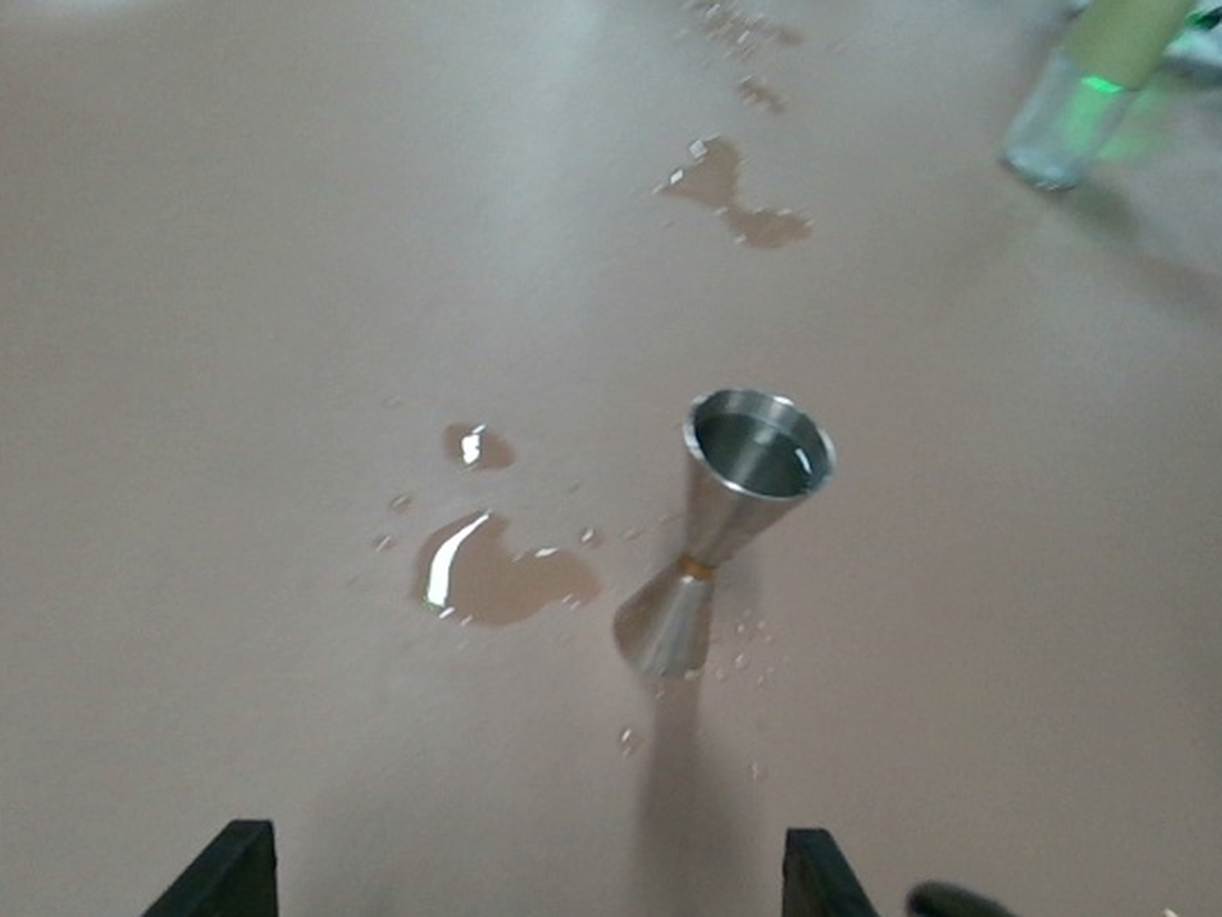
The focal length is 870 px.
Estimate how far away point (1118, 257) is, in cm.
66.2
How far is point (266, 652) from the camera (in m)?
0.321
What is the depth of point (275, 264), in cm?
45.7
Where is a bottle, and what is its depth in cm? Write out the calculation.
Position in the image: (1096, 74)
Edges: (1056, 53), (1130, 102)
Apparent size = √((1130 - 1056)² + (102 - 53)²) = 89 px
Physical size ≈ 6.9 cm
Depth = focal length · physical size / apparent size = 870 · 6.9 / 89 = 67.4 cm
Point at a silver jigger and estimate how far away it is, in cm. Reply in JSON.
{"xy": [759, 456], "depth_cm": 29.1}
